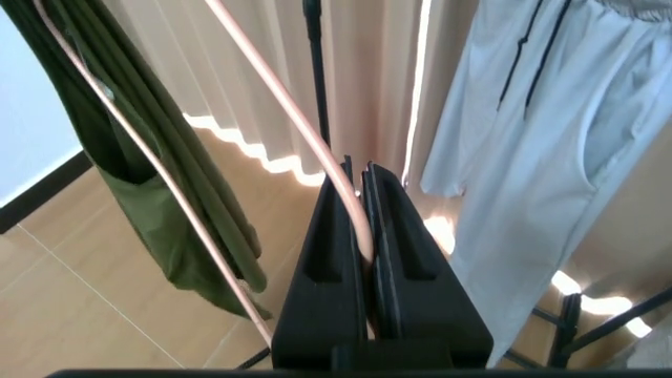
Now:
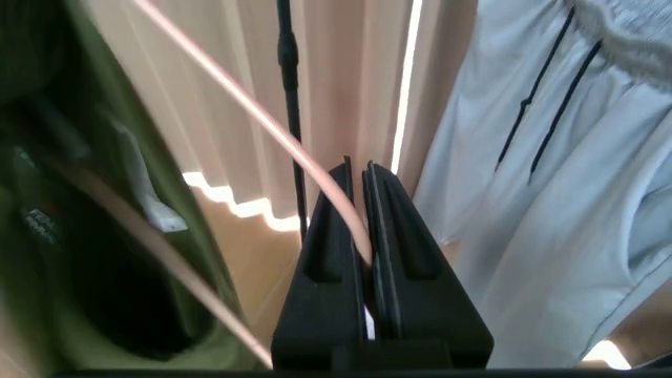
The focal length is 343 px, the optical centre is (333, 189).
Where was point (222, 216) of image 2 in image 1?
[255, 171]
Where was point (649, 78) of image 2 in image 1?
[614, 5]
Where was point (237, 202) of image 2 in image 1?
[270, 158]
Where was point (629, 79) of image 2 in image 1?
[602, 8]
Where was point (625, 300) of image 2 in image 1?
[588, 206]
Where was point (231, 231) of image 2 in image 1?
[263, 185]
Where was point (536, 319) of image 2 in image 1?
[521, 237]
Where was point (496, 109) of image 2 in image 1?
[500, 52]
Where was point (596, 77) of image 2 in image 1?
[578, 10]
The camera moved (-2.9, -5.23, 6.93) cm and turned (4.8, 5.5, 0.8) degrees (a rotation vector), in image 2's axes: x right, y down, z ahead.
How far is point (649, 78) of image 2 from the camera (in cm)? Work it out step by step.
Match in image 1: (614, 5)
Lens distortion: small
With the camera's turn undone = (614, 5) rotated by (-4.8, -5.5, -0.8) degrees = (552, 48)
Shift in x = 552 - 649 = -97 px
Pixels from centre = 552 - 333 = 219 px
Depth = (focal length · move right - pixels from centre · move ahead) / shift = (343 · (-2.9) - 219 · 6.93) / (-97) = (-994.7 - 1517.67) / (-97) = -2512.37 / (-97) = 25.9 cm
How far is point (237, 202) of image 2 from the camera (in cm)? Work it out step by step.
Match in image 1: (270, 158)
Lens distortion: small
With the camera's turn undone = (270, 158) rotated by (-4.8, -5.5, -0.8) degrees = (235, 188)
Shift in y = 188 - 202 = -14 px
Pixels from centre = 188 - 189 = -1 px
Depth = (focal length · move down - pixels from centre · move ahead) / shift = (343 · (-5.23) - (-1) · 6.93) / (-14) = (-1793.89 - (-6.93)) / (-14) = -1786.96 / (-14) = 127.6 cm
